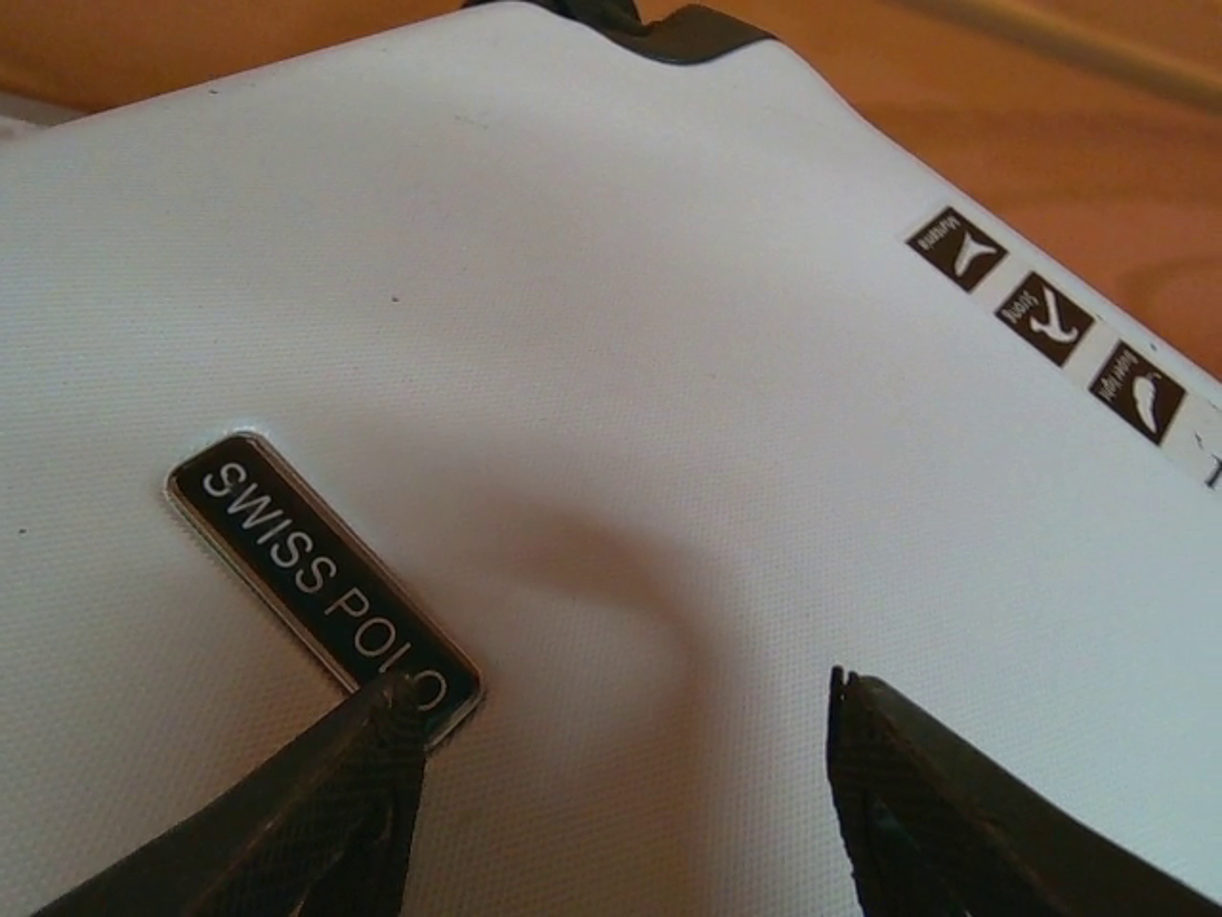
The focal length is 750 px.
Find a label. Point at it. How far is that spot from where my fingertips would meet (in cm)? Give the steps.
Where the fingertips would meet: at (625, 713), depth ≈ 9.6 cm
Label: at (321, 568), depth ≈ 12.1 cm
Forward = object depth − fingertip depth = 12.1 − 9.6 = 2.5 cm
Right of the fingertips ≈ -4.9 cm
Down from the fingertips ≈ -1.5 cm
Straight-line distance = √(forward² + right² + down²) = √(2.5² + (-4.9)² + (-1.5)²) = 5.7 cm
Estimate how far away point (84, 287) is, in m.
0.137
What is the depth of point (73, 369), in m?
0.129
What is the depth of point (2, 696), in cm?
10.3
